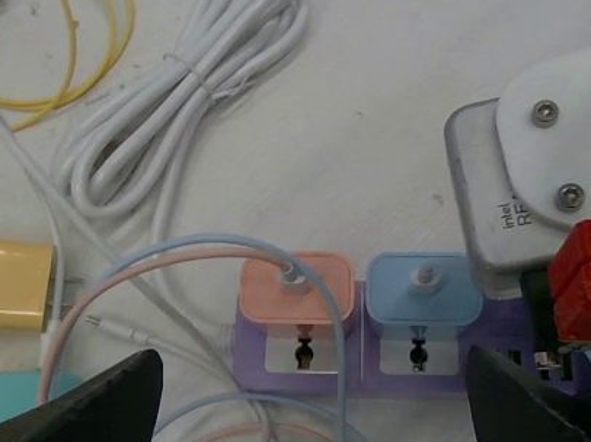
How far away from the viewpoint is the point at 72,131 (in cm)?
31.5

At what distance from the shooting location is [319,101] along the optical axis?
32.1 centimetres

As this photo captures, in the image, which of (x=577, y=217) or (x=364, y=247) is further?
(x=364, y=247)

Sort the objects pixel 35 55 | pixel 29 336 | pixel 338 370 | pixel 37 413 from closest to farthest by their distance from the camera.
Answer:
pixel 37 413 < pixel 338 370 < pixel 29 336 < pixel 35 55

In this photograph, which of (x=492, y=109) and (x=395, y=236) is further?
(x=395, y=236)

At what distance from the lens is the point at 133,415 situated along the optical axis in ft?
0.419

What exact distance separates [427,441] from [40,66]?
0.956 feet

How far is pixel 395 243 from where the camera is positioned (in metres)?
0.288

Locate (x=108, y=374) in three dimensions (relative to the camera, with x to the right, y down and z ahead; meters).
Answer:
(-0.041, 0.034, 0.125)

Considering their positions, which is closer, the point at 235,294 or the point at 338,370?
the point at 338,370

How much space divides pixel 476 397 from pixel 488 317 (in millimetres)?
112

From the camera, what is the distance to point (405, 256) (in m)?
0.209

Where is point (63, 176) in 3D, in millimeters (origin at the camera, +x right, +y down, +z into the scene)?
(-120, -23, 310)

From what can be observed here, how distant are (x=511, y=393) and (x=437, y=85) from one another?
24.4cm

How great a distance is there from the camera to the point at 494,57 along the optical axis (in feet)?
1.068

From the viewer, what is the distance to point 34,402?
0.244m

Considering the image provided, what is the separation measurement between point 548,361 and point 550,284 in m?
0.023

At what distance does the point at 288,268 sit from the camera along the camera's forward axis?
207mm

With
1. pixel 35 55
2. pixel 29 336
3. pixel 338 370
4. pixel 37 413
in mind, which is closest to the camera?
pixel 37 413

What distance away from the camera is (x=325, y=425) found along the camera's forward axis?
25.8cm

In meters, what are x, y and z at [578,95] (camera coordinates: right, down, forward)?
(0.057, -0.026, 0.112)

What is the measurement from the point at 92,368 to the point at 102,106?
0.443 ft
